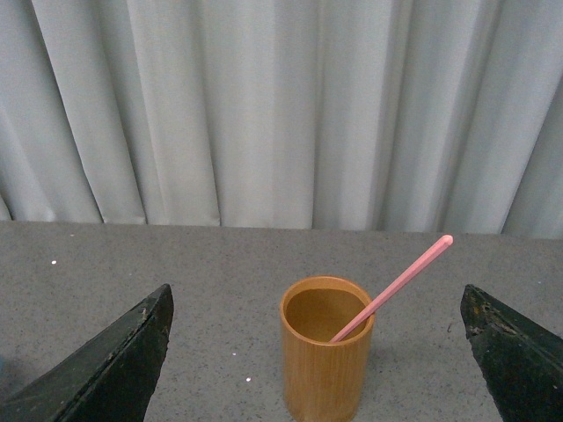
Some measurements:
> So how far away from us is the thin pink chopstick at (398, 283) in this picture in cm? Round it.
27cm
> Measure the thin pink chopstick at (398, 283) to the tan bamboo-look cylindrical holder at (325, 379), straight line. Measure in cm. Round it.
11cm
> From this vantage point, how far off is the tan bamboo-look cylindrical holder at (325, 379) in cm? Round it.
29cm
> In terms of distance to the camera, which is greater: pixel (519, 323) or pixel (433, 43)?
pixel (433, 43)
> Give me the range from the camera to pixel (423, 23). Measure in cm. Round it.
50cm
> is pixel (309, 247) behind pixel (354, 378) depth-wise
yep
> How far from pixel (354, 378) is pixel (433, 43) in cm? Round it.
47cm
